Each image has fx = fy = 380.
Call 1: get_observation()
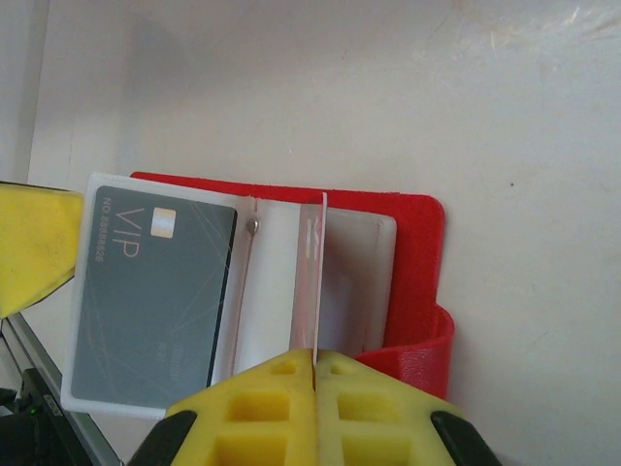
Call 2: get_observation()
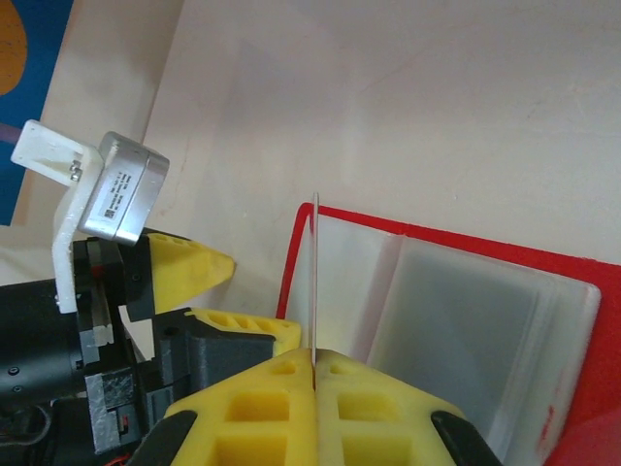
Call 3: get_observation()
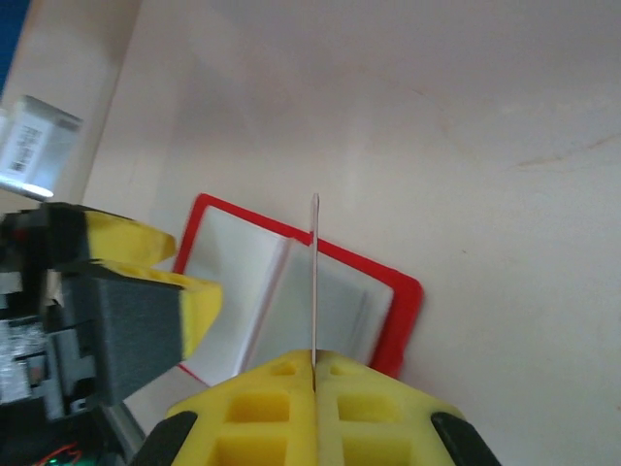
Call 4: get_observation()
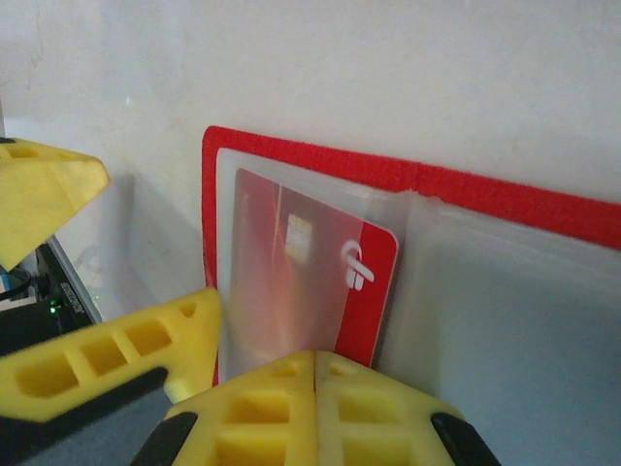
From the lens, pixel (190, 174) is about 14.7 cm away.
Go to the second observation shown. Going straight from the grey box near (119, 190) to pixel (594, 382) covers 17.4 cm.
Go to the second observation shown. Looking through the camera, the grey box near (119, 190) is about 15.4 cm away.
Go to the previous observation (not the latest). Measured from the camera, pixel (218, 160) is 30.4 cm away.
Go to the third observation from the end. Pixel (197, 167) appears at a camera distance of 37.9 cm.
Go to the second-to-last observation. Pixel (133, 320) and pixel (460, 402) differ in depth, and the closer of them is pixel (460, 402).
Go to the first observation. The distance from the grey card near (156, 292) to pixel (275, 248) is 5.0 cm.
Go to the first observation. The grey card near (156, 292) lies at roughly 14.7 cm from the camera.
